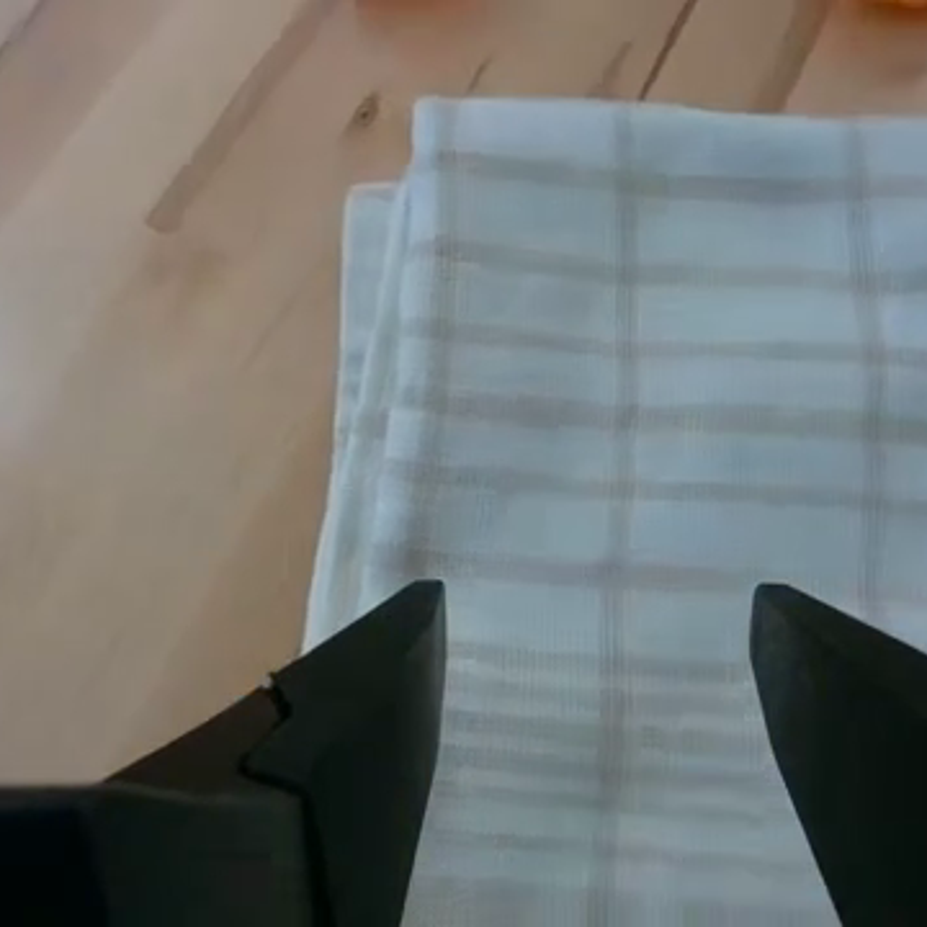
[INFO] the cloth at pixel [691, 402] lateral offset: 3 centimeters right
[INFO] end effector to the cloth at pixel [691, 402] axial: 11 centimeters
